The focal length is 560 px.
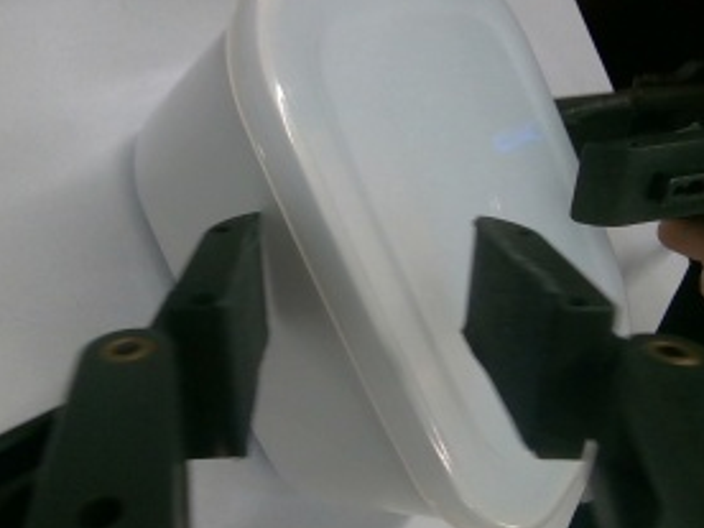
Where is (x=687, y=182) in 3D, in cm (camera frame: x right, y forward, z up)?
(9.0, 15.2, 2.2)

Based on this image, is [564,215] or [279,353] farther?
[564,215]

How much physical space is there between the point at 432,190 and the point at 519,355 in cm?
4.7

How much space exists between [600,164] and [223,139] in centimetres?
10.1

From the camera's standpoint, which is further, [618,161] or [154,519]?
[618,161]

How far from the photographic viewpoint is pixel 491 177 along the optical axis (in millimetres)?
137

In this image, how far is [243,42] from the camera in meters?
0.10

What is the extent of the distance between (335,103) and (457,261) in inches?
1.51

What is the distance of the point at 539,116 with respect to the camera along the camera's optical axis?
166mm

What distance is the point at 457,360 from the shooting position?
10.2 centimetres

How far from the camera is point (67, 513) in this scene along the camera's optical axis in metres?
0.05

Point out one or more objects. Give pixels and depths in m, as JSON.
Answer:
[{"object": "container", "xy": [391, 225], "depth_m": 0.107}]

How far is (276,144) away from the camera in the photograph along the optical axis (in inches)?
3.77

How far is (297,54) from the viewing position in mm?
100

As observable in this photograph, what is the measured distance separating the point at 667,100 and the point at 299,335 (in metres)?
0.17

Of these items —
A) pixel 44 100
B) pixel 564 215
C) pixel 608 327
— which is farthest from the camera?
pixel 564 215

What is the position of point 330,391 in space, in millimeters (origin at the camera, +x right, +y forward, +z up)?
(-5, 112, -26)

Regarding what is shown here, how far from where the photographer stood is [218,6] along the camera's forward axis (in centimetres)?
17.5
